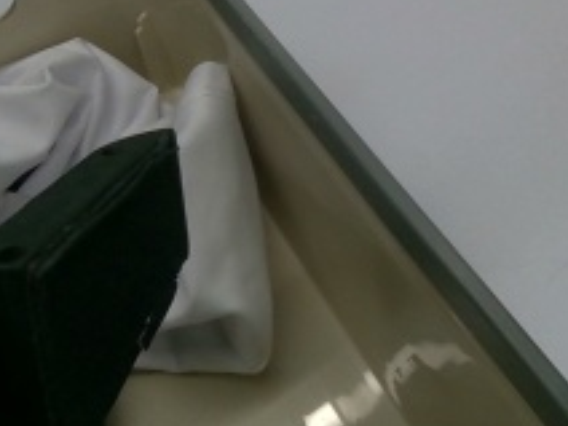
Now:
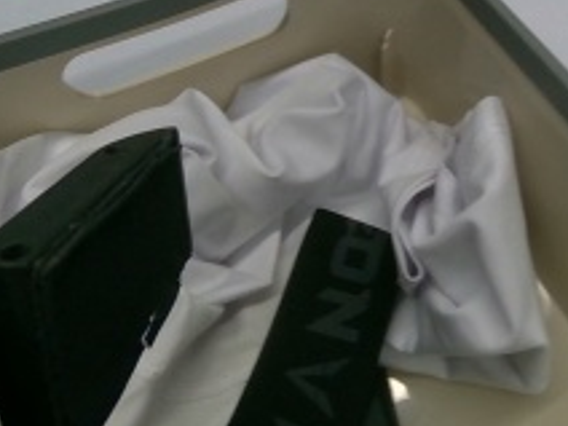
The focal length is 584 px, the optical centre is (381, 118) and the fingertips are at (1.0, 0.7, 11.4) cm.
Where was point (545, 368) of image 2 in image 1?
[258, 340]
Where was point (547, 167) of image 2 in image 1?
[267, 127]
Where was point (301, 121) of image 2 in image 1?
[1, 101]
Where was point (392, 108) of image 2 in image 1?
[147, 93]
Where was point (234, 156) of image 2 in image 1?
out of view
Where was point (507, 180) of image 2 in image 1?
[208, 138]
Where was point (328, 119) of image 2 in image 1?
[31, 96]
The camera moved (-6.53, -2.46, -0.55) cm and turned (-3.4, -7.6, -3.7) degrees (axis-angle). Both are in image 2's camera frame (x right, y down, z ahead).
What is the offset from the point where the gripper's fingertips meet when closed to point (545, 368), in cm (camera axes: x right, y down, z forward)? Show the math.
In image 1: (258, 340)
Lens distortion: small
Without the rotation = (258, 340) rotated by (3.4, 7.6, 3.7) degrees = (326, 292)
Disparity in x = 326 - 545 = -219 px
Pixels from centre = 326 - 381 = -55 px
Depth = (focal length * move right - pixels from centre * move ahead) / disparity = (584 * (-6.53) - (-55) * (-0.55)) / (-219) = (-3813.52 - 30.25) / (-219) = -3843.77 / (-219) = 17.6 cm
Right of the camera = (x - centre x) * depth / focal length = (545 - 381) * 17.6 / 584 = 4.9 cm
Down from the camera = (y - centre y) * depth / focal length = (368 - 118) * 17.6 / 584 = 7.5 cm
Offset = (right, down, depth) - fingertips = (4.9, 7.5, 17.6) - (1.0, 0.7, 11.4) = (3.9, 6.8, 6.2) cm
Between the fingers? no
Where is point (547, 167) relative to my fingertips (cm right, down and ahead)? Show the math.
In image 1: (267, 127)
Lens distortion: small
Without the rotation = (267, 127) rotated by (3.4, 7.6, 3.7) degrees = (346, 88)
Disparity in x = 346 - 547 = -201 px
Pixels from centre = 346 - 381 = -35 px
Depth = (focal length * move right - pixels from centre * move ahead) / disparity = (584 * (-6.53) - (-35) * (-0.55)) / (-201) = (-3813.52 - 19.25) / (-201) = -3832.77 / (-201) = 19.1 cm
Right of the camera = (x - centre x) * depth / focal length = (547 - 381) * 19.1 / 584 = 5.4 cm
Down from the camera = (y - centre y) * depth / focal length = (167 - 118) * 19.1 / 584 = 1.6 cm
Offset = (right, down, depth) - fingertips = (5.4, 1.6, 19.1) - (1.0, 0.7, 11.4) = (4.4, 0.9, 7.7) cm
Between the fingers? no
